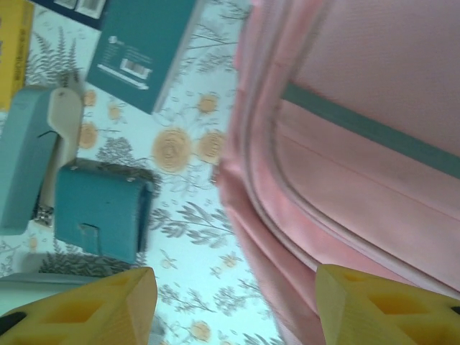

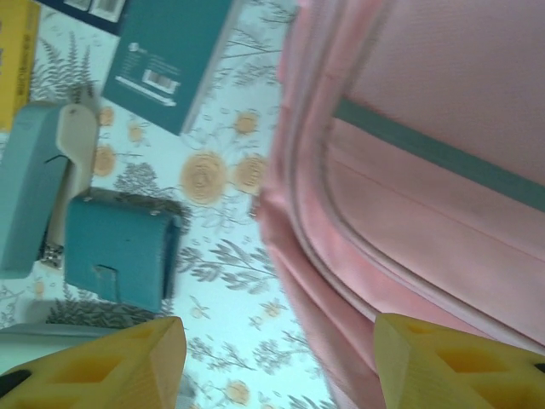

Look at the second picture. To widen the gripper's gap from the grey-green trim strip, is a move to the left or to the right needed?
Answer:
Left
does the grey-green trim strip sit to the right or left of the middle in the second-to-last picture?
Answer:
Right
